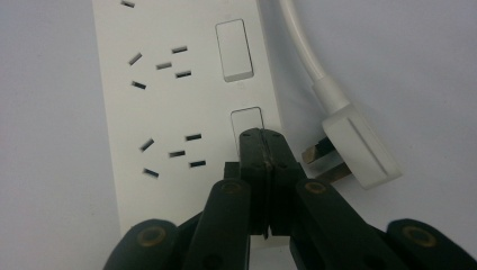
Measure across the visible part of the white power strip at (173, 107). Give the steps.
Physical size ≈ 8.3 cm
Endpoints: (107, 116), (273, 95)
Apparent size = √((273 − 107)² + (116 − 95)²) = 167 px
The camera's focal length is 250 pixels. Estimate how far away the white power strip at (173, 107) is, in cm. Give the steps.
Depth = focal length × physical size ÷ apparent size = 250 × 8.3 ÷ 167 = 12.4 cm
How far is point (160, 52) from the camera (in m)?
0.121
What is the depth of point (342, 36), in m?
0.134
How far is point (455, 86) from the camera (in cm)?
12.5
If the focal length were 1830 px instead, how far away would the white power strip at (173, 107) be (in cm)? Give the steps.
Depth = focal length × physical size ÷ apparent size = 1830 × 8.3 ÷ 167 = 91.0 cm
